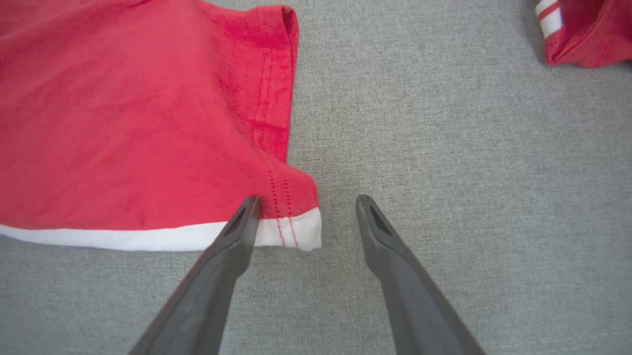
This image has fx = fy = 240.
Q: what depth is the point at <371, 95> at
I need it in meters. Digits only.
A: 0.130
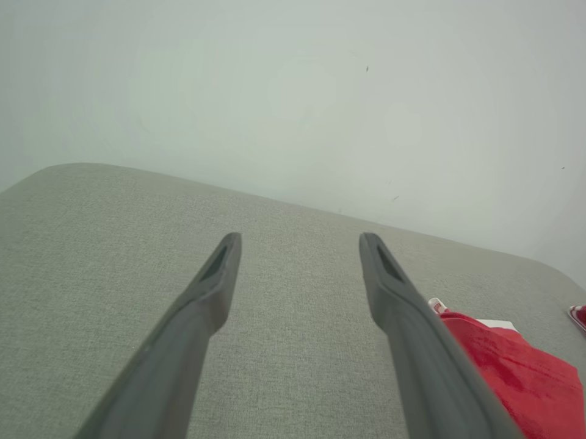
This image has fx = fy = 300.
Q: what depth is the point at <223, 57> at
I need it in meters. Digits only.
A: 0.520
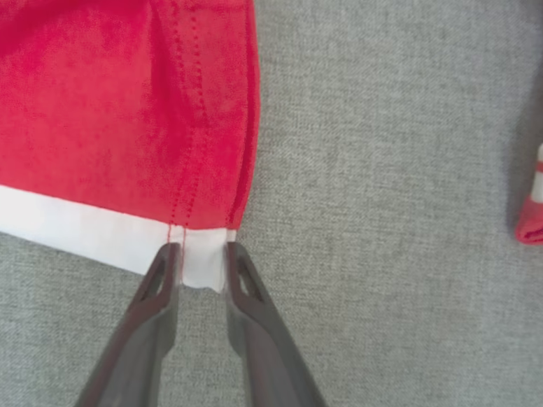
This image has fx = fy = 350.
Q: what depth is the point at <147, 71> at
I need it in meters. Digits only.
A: 0.097
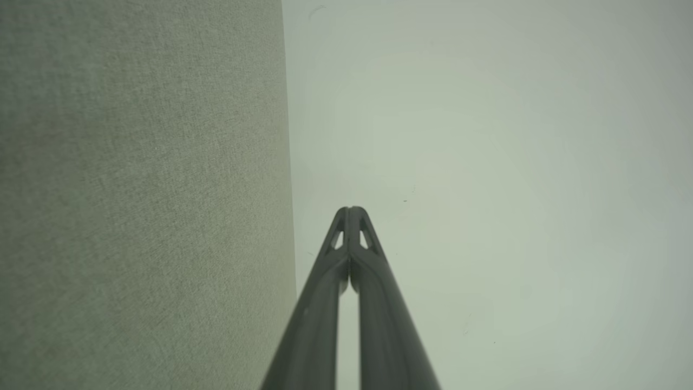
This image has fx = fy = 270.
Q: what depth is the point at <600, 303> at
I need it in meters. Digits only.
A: 0.680
